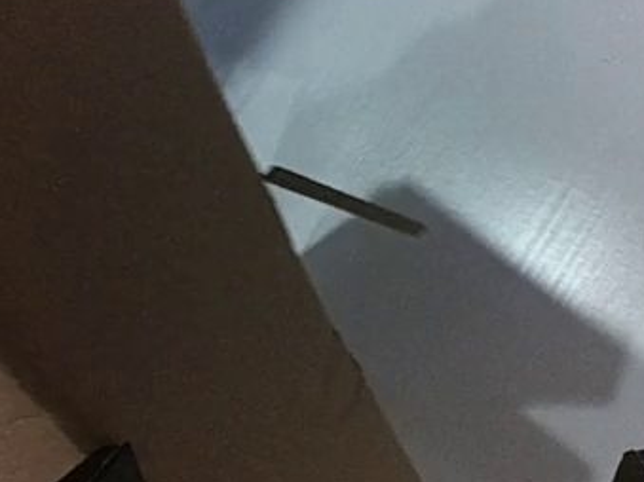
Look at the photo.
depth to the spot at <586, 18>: 13.5 inches
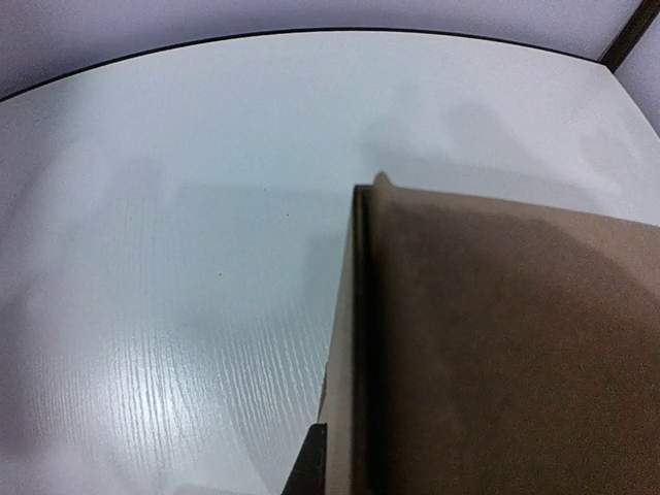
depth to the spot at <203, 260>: 9.6 inches
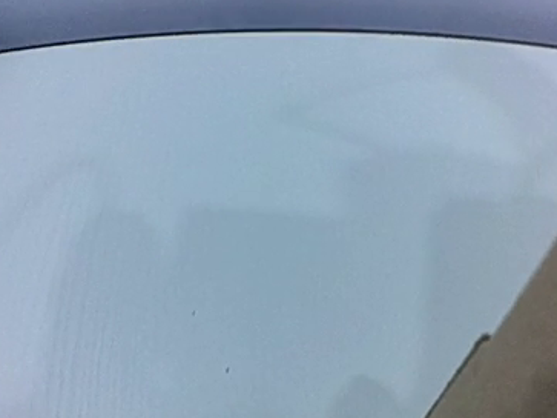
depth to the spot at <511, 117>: 11.5 inches
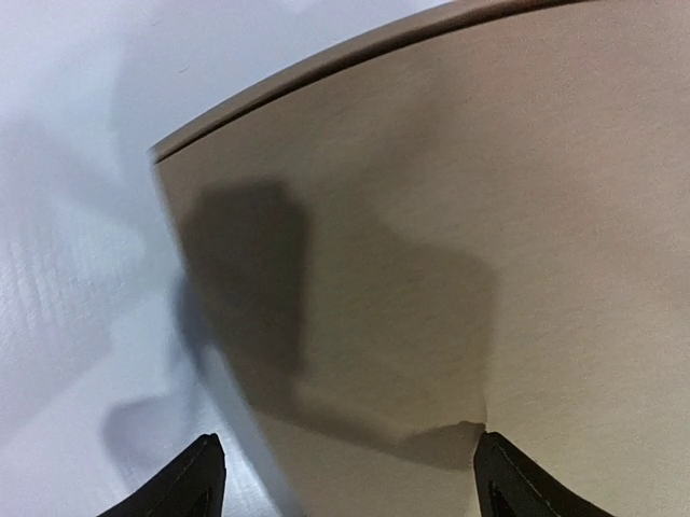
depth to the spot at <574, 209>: 2.7 inches
